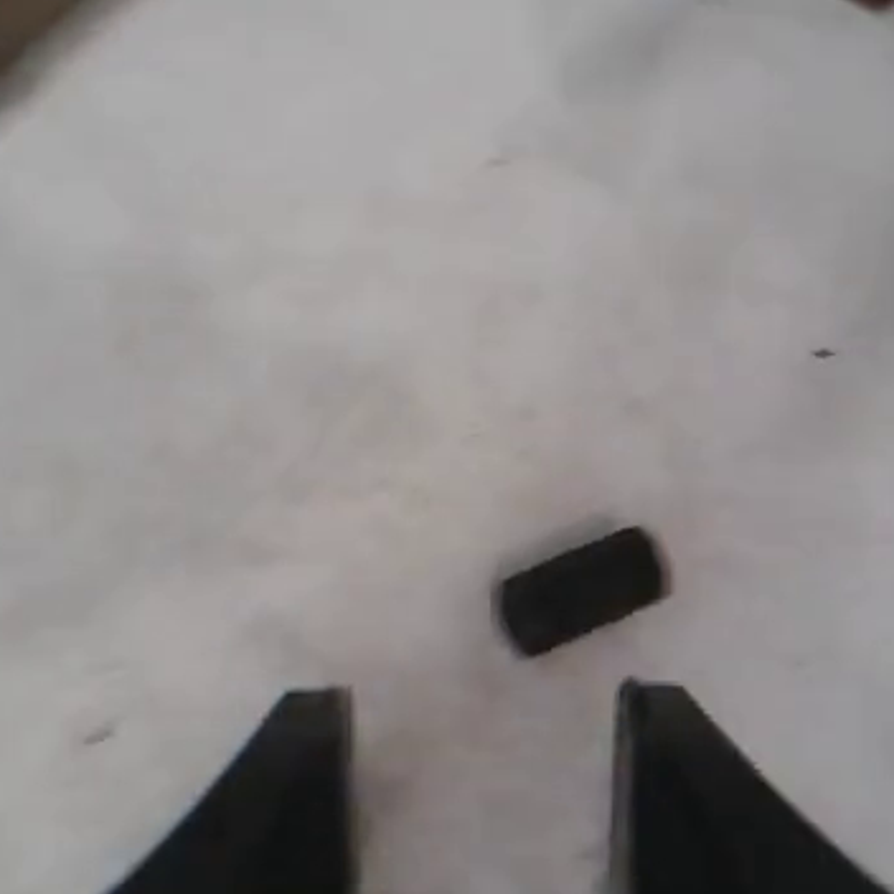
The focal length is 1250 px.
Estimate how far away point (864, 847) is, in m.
0.29
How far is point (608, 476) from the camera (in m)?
0.29
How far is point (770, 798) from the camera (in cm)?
9.2
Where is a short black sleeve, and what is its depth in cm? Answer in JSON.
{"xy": [580, 590], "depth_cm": 27.0}
